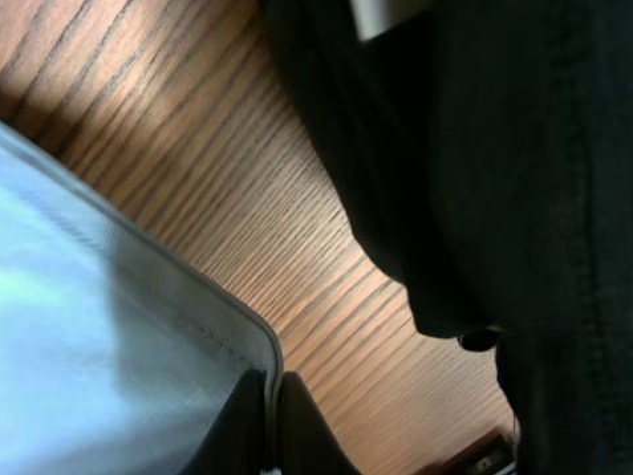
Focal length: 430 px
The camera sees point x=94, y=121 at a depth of 15.0 centimetres.
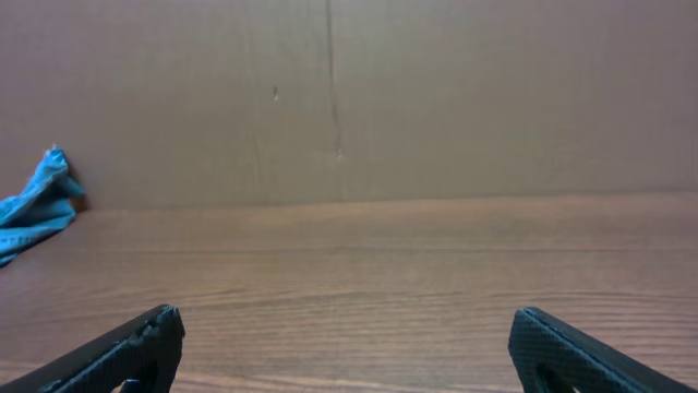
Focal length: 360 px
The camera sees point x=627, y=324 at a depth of 33.0 centimetres.
